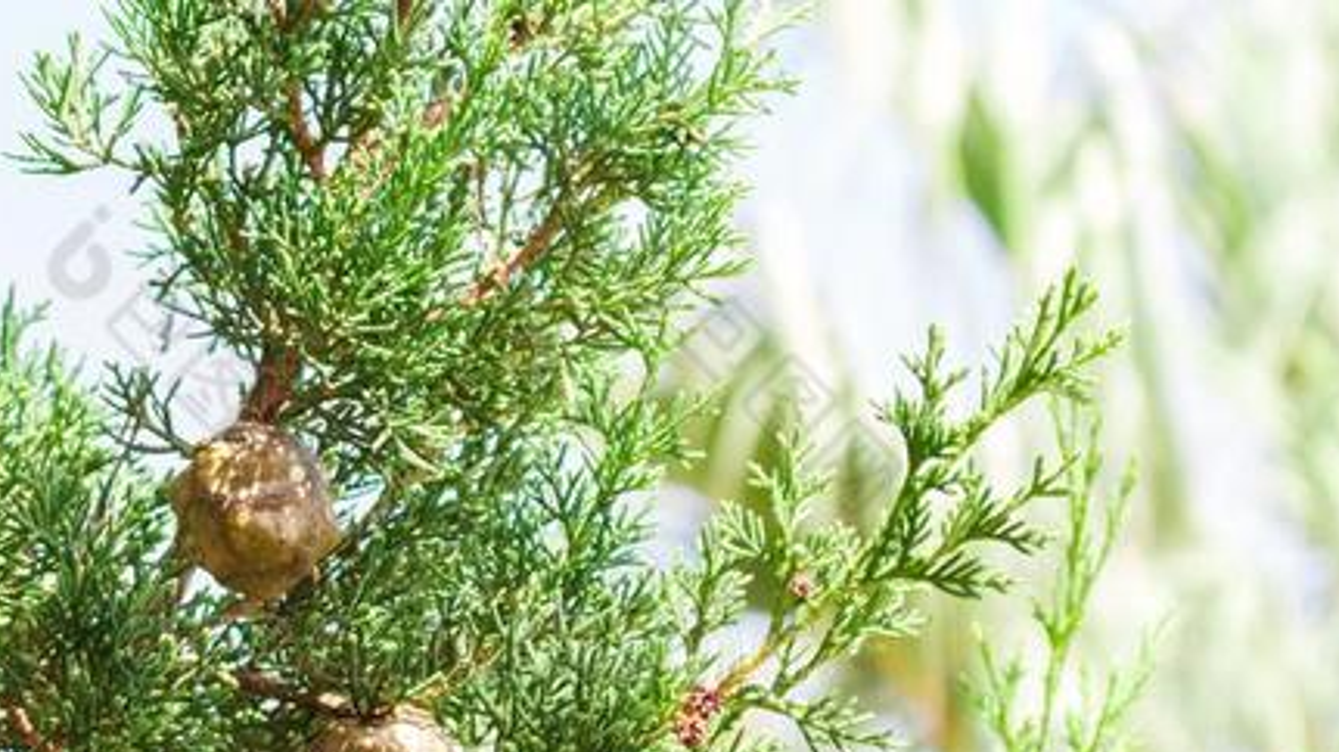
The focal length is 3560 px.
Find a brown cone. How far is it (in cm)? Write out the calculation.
Location: (256, 511)
Edge pixels: (228, 430), (284, 595)
Apparent span = √((284 - 228)² + (595 - 430)²) = 174 px
True span ≈ 2.9 cm
Depth = focal length · true span / apparent span = 3560 · 2.9 / 174 = 59.3 cm
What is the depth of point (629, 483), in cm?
63.5
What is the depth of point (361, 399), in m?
0.617
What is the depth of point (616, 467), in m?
0.634
